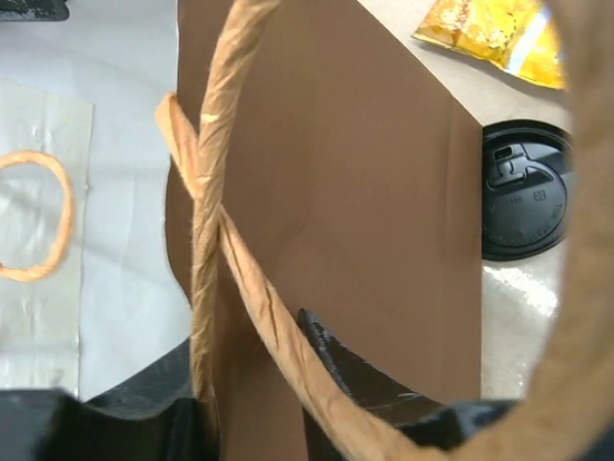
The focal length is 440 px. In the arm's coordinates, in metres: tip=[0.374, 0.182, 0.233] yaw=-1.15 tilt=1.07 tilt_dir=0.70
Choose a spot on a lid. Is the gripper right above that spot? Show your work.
Lid: at (528, 178)
Going straight down, the gripper lands at: (389, 321)
Error right in the image ≈ 0.098 m
Error up in the image ≈ 0.095 m
Image right, in the arm's axes = (cos(yaw), sin(yaw)) = (cos(-1.15), sin(-1.15)) = (0.408, -0.913)
Image up, in the arm's axes = (-sin(yaw), cos(yaw)) = (0.913, 0.408)
Move = error right × image right + error up × image up = 0.098 × (0.408, -0.913) + 0.095 × (0.913, 0.408) = (0.127, -0.051) m
New position = tip + move = (0.374, 0.182) + (0.127, -0.051) = (0.501, 0.131) m
Length of the move = √(0.127² + (-0.051)²) = 0.137 m
Lined up (within 0.02 m)? 0.137 ≥ 0.02, so no
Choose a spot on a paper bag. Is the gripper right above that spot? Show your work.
Paper bag: at (353, 195)
Going straight down, the gripper lands at: (389, 321)
Error right in the image ≈ 0.024 m, after correcting for the viewing angle (in raw pixels, the point is left of the landing spot)
Error up in the image ≈ 0.048 m
Image right, in the arm's axes = (cos(yaw), sin(yaw)) = (cos(-1.15), sin(-1.15)) = (0.408, -0.913)
Image up, in the arm's axes = (-sin(yaw), cos(yaw)) = (0.913, 0.408)
Move = error right × image right + error up × image up = 0.024 × (0.408, -0.913) + 0.048 × (0.913, 0.408) = (0.054, -0.002) m
New position = tip + move = (0.374, 0.182) + (0.054, -0.002) = (0.428, 0.180) m
Length of the move = √(0.054² + (-0.002)²) = 0.054 m
Lined up (within 0.02 m)? 0.054 ≥ 0.02, so no
